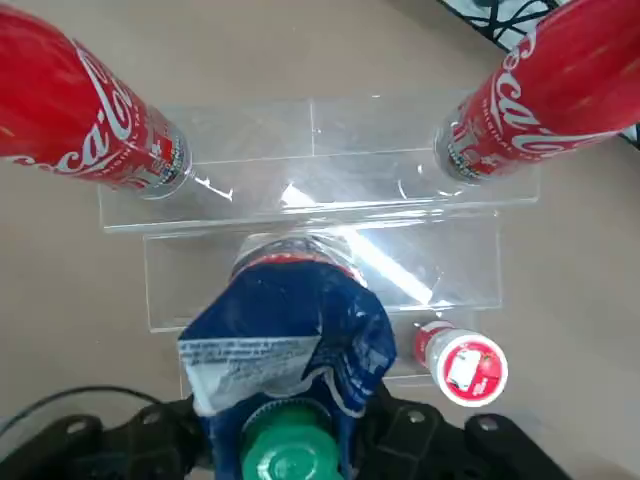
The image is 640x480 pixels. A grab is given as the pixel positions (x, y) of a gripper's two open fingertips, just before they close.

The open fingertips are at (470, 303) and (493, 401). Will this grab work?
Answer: Yes

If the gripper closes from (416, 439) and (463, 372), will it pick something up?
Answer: No

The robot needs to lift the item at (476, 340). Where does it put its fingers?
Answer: [[429, 394], [487, 324]]

